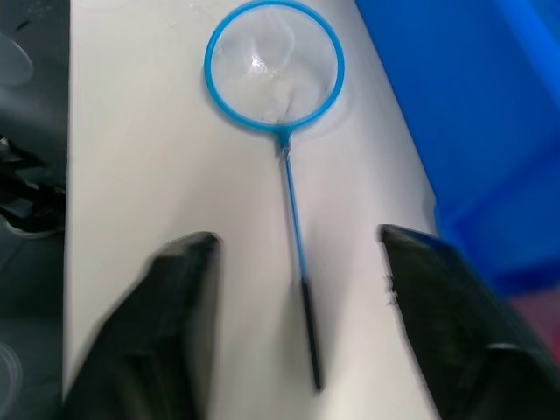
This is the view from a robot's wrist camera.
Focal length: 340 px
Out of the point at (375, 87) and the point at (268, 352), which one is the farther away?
It would be the point at (375, 87).
